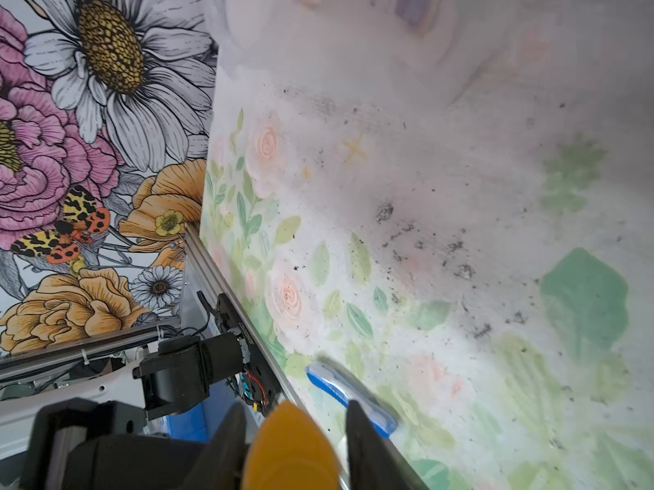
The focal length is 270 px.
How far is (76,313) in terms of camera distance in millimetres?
510

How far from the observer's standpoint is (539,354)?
0.574 ft

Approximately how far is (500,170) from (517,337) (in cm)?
9.5

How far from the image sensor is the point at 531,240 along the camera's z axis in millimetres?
173

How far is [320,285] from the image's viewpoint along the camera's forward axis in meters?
0.30

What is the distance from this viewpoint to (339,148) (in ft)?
0.87

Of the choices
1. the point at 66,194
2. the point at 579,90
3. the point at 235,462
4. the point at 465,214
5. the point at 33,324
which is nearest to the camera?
the point at 235,462

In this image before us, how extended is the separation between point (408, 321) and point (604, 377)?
0.11m

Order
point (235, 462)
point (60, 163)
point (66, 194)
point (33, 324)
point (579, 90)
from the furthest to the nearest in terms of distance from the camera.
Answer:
point (33, 324), point (66, 194), point (60, 163), point (579, 90), point (235, 462)

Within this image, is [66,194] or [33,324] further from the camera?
[33,324]

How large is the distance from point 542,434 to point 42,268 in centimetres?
69.0

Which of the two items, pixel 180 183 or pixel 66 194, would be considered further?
pixel 180 183

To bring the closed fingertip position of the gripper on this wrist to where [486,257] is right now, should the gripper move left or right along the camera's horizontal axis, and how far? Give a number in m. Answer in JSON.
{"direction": "right", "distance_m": 0.111}

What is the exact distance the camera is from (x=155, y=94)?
1.374 feet

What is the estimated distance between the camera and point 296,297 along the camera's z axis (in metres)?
0.33

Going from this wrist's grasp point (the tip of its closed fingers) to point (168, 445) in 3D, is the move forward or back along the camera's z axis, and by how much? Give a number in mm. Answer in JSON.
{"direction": "forward", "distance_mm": 39}

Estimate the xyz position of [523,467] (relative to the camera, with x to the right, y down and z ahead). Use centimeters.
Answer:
(12.3, 13.2, 18.6)

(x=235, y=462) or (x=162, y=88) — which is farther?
(x=162, y=88)

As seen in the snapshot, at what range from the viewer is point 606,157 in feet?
0.49

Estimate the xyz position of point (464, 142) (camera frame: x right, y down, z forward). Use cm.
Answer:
(8.6, -6.1, 19.2)

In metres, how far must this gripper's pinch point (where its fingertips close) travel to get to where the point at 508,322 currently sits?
0.15

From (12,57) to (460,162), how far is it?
0.52 m

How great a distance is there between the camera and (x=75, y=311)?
0.51 meters

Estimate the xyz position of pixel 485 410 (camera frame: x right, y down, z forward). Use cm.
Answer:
(10.7, 10.6, 19.8)

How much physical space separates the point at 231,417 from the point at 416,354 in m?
0.18

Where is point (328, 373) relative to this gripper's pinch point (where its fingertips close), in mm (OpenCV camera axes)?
(11, 75, 203)

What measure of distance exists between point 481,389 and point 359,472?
0.533 feet
